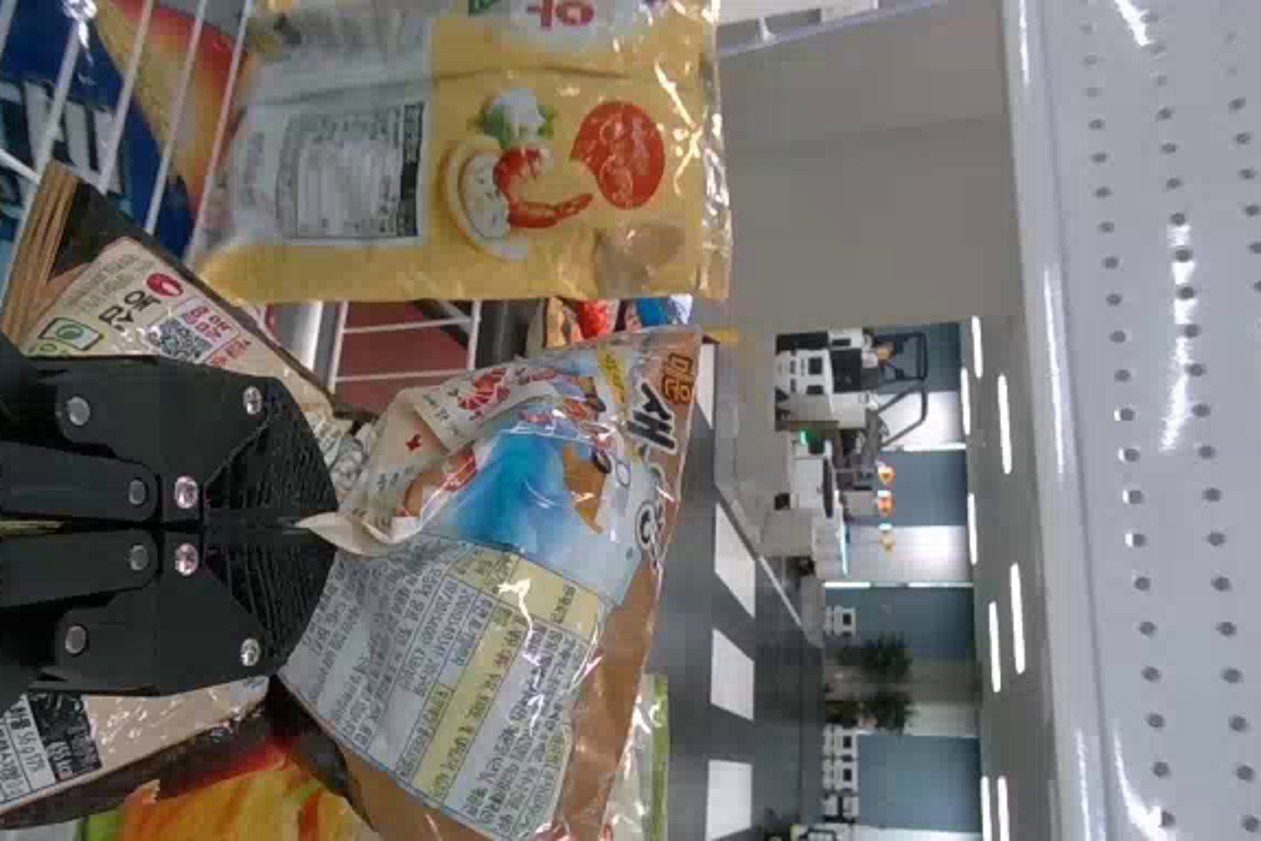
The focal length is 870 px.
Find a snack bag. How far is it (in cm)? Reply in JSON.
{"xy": [515, 152], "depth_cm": 33.6}
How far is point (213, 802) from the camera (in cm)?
30.7
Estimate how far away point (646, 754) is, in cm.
32.3
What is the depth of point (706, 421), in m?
5.399
